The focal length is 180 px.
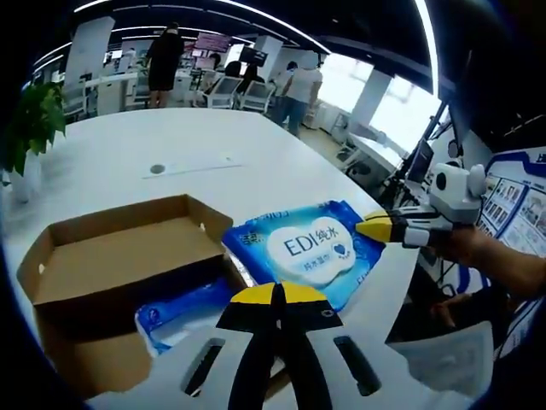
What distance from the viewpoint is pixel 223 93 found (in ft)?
7.034

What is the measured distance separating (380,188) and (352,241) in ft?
8.323

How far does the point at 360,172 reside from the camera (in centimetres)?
239.7

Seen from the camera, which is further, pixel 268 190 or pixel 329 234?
pixel 268 190

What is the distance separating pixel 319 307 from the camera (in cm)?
7.7

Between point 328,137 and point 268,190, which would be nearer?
point 268,190

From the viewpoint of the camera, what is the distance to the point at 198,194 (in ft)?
1.192

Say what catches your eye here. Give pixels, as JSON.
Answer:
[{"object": "opened box", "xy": [111, 256]}]

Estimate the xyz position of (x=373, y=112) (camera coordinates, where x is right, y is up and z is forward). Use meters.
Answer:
(2.512, 2.428, 3.924)

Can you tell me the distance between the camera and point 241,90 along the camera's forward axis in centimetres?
256.9

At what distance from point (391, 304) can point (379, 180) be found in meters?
2.402

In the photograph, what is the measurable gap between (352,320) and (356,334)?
2.9 cm

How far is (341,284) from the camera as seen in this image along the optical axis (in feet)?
0.519

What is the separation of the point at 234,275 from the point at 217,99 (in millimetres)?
2614

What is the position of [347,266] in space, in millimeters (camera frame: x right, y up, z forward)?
(72, -67, 172)

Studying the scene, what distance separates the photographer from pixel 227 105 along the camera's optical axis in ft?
7.763

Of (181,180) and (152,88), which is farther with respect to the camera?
(152,88)

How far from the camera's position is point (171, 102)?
81.80 inches
